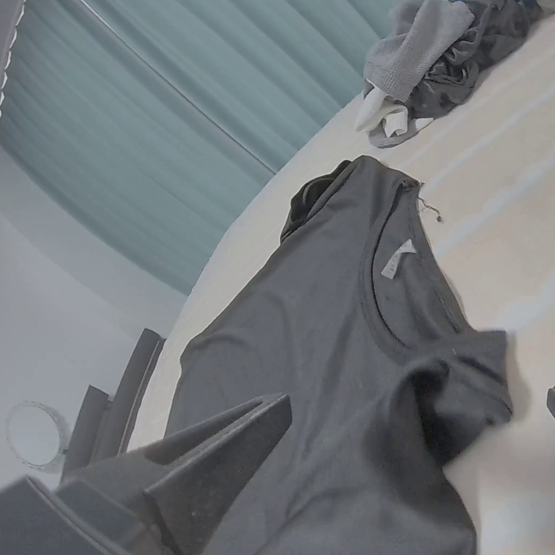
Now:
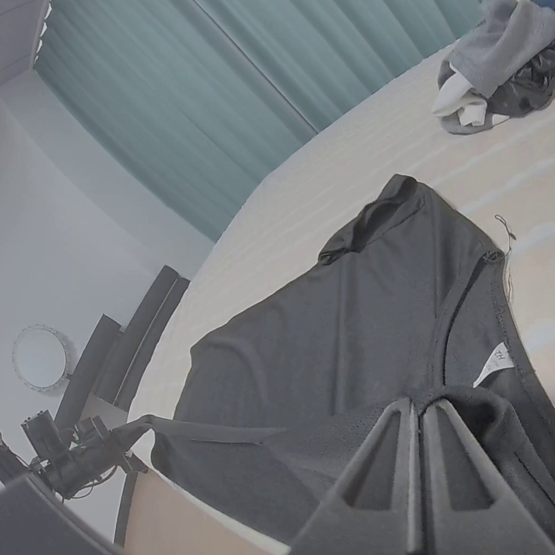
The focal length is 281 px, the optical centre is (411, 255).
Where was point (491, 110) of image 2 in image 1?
[413, 115]
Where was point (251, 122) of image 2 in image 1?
[210, 172]
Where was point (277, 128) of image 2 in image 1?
[236, 176]
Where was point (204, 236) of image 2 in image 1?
[179, 292]
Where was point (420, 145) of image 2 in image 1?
hidden
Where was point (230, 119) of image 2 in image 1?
[189, 172]
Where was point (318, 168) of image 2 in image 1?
[271, 208]
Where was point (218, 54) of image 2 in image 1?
[170, 109]
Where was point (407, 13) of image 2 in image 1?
[346, 43]
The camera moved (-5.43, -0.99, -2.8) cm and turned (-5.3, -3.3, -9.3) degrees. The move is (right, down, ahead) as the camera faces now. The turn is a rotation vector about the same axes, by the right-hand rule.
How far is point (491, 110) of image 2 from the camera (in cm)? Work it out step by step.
Match in image 1: (413, 115)
Lens distortion: too large to triangulate
Depth ≈ 34.6 cm
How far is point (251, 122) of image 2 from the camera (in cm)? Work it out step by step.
Match in image 1: (210, 172)
Lens distortion: too large to triangulate
Depth ≈ 157.1 cm
